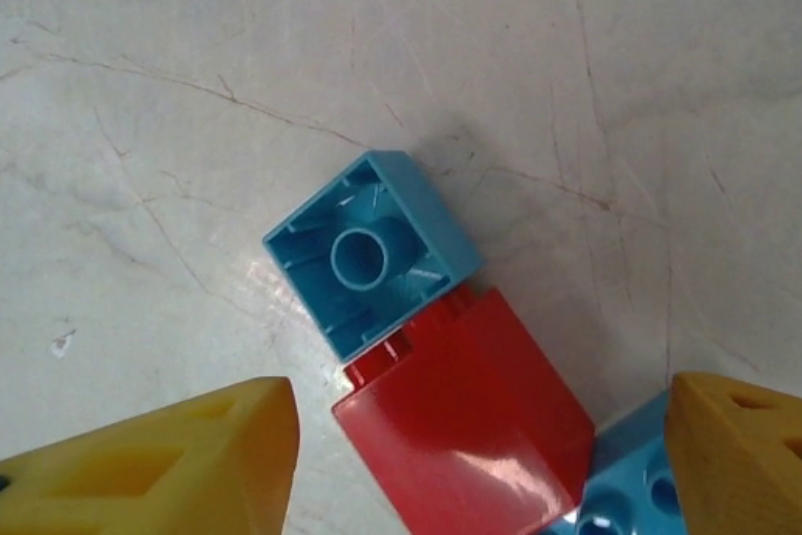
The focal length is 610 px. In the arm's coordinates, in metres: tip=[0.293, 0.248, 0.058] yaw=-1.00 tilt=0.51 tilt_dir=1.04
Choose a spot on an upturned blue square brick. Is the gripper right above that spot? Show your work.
Upturned blue square brick: at (372, 257)
Going straight down, the gripper lands at: (502, 375)
Gap right in the picture ~ -0.030 m
Gap up in the picture ~ 0.018 m
Picture right, in the arm's axes = (cos(yaw), sin(yaw)) = (cos(-1.00), sin(-1.00)) = (0.540, -0.841)
Picture up, in the arm's axes = (-sin(yaw), cos(yaw)) = (0.841, 0.540)
Move = gap right * picture right + gap up * picture up = -0.030 * (0.540, -0.841) + 0.018 * (0.841, 0.540) = (-0.001, 0.035) m
Goal = tip + move = (0.293, 0.248) + (-0.001, 0.035) = (0.292, 0.283) m
Distance to move = sqrt((-0.001)**2 + 0.035**2) = 0.035 m
Lined up (within 0.02 m)? 0.035 >= 0.02, so no
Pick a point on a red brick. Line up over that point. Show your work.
Red brick: at (465, 417)
Going straight down, the gripper lands at: (502, 375)
Gap right in the picture ~ -0.006 m
Gap up in the picture ~ -0.008 m
Picture right, in the arm's axes = (cos(yaw), sin(yaw)) = (cos(-1.00), sin(-1.00)) = (0.540, -0.841)
Picture up, in the arm's axes = (-sin(yaw), cos(yaw)) = (0.841, 0.540)
Move = gap right * picture right + gap up * picture up = -0.006 * (0.540, -0.841) + (-0.008) * (0.841, 0.540) = (-0.010, 0.001) m
Goal = tip + move = (0.293, 0.248) + (-0.010, 0.001) = (0.283, 0.249) m
Distance to move = sqrt((-0.010)**2 + 0.001**2) = 0.010 m
Lined up to begin with (within 0.02 m)? 0.010 < 0.02, so yes
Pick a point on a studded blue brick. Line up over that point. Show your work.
Studded blue brick: at (633, 512)
Going straight down, the gripper lands at: (502, 375)
Gap right in the picture ~ 0.023 m
Gap up in the picture ~ -0.028 m
Picture right, in the arm's axes = (cos(yaw), sin(yaw)) = (cos(-1.00), sin(-1.00)) = (0.540, -0.841)
Picture up, in the arm's axes = (-sin(yaw), cos(yaw)) = (0.841, 0.540)
Move = gap right * picture right + gap up * picture up = 0.023 * (0.540, -0.841) + (-0.028) * (0.841, 0.540) = (-0.011, -0.034) m
Goal = tip + move = (0.293, 0.248) + (-0.011, -0.034) = (0.282, 0.214) m
Distance to move = sqrt((-0.011)**2 + (-0.034)**2) = 0.036 m
Lined up to begin with (within 0.02 m)? 0.036 >= 0.02, so no
